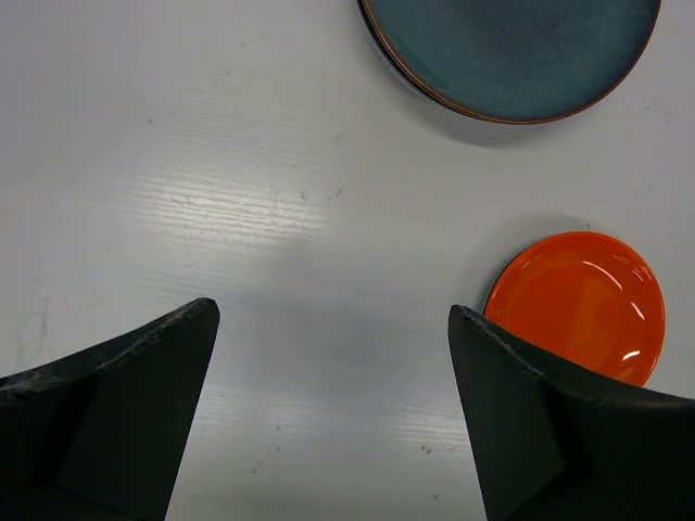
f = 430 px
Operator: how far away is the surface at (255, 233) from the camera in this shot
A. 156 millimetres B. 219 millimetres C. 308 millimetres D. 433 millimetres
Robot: C
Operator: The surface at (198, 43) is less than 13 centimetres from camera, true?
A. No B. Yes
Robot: A
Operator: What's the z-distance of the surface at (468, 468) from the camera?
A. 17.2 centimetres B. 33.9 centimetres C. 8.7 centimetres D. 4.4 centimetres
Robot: B
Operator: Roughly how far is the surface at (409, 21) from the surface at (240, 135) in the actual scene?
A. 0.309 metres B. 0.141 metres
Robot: B
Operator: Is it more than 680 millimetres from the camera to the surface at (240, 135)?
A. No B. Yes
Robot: A
